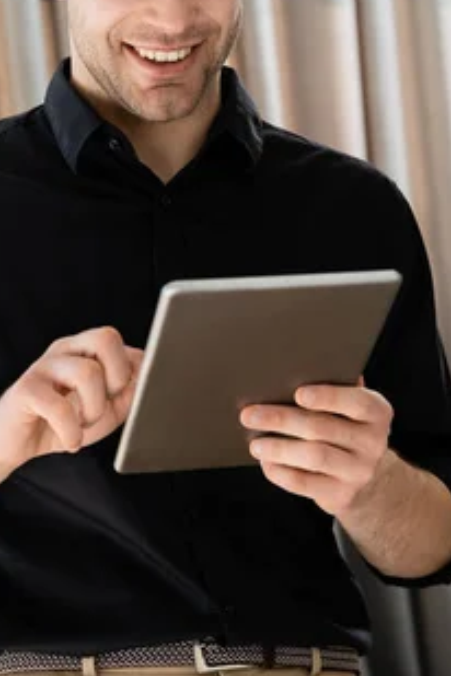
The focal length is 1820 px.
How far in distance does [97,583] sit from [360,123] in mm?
1701

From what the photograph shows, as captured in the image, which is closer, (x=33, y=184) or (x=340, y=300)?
(x=340, y=300)

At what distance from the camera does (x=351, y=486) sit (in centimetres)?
139

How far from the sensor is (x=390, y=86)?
10.3 ft

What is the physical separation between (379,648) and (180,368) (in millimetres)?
1934

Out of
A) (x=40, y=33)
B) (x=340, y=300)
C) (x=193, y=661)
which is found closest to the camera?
(x=340, y=300)

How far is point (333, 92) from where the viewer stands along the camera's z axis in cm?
311

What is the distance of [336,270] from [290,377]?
43 cm

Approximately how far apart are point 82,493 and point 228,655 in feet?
0.62

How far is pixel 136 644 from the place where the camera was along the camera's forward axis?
59.4 inches

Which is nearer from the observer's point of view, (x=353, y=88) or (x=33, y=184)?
(x=33, y=184)

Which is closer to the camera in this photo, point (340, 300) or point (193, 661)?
point (340, 300)

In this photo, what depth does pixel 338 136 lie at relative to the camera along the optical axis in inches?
122

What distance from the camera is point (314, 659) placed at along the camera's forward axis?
1.55 m

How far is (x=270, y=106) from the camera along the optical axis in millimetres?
3032

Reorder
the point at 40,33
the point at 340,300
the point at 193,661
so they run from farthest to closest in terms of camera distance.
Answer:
the point at 40,33 > the point at 193,661 > the point at 340,300

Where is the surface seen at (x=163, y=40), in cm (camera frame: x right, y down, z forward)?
(-6, -27, 163)

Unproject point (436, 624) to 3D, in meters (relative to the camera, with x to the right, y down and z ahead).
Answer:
(0.36, 0.49, 3.10)

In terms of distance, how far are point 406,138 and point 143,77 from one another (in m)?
1.59

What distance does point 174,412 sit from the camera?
4.29 ft

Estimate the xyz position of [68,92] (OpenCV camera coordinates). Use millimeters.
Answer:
(-147, -230, 1702)

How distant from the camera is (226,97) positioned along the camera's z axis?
1.77 metres

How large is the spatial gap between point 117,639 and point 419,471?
11.8 inches
